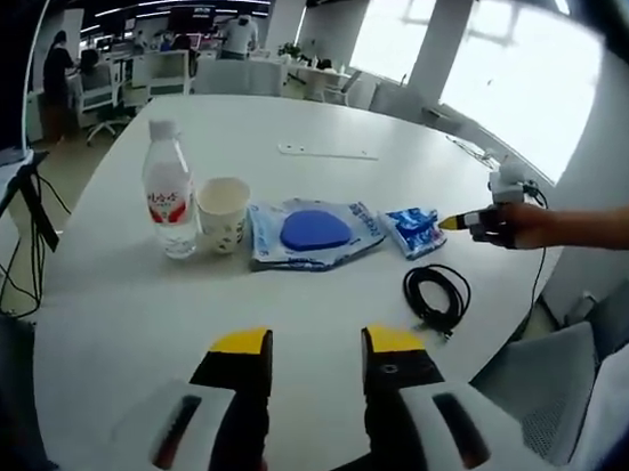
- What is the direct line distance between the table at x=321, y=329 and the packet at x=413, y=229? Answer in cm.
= 24.4
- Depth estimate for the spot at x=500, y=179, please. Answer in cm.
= 31.7
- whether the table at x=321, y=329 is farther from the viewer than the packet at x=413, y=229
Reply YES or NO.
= NO
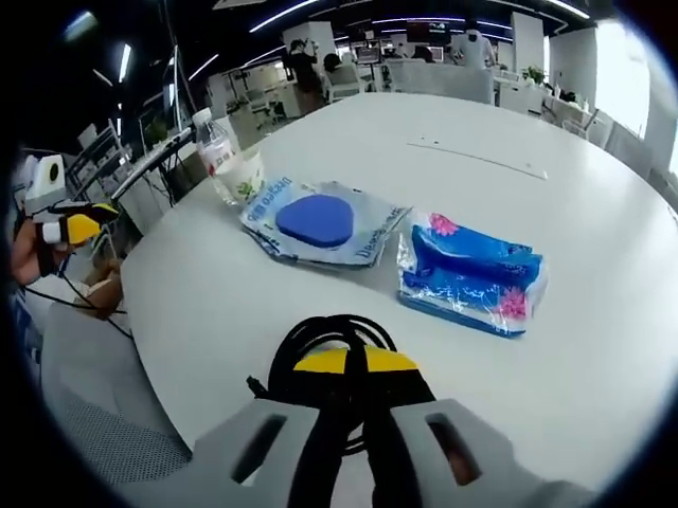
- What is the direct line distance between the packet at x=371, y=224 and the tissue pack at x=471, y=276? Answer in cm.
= 12.2
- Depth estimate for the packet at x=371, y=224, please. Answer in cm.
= 24.8
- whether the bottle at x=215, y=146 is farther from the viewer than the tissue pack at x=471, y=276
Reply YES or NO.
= YES
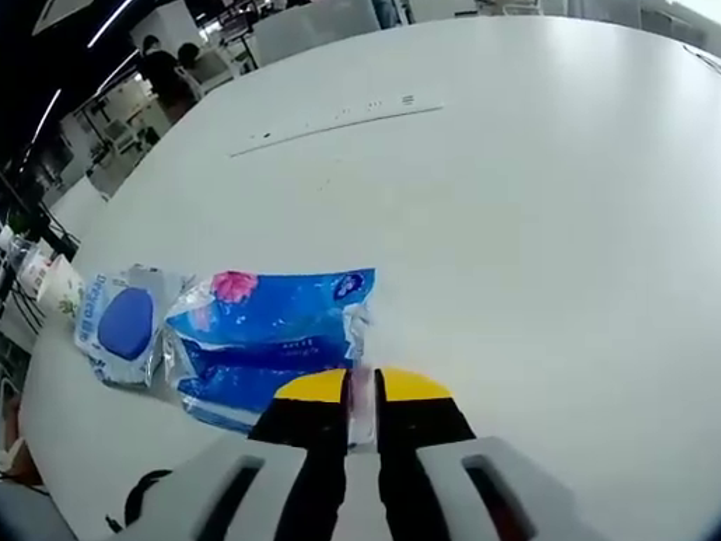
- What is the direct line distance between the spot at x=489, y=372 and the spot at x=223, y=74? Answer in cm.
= 298.3
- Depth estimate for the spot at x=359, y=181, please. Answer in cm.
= 24.6
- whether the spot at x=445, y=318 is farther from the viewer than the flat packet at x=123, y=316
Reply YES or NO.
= NO
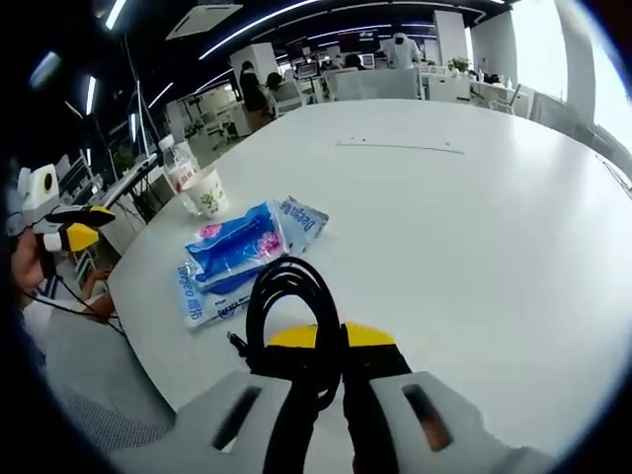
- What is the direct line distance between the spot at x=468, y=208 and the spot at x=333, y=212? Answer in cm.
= 19.4
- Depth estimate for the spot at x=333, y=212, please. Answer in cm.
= 28.9
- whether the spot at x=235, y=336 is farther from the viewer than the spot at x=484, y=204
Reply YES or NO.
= NO
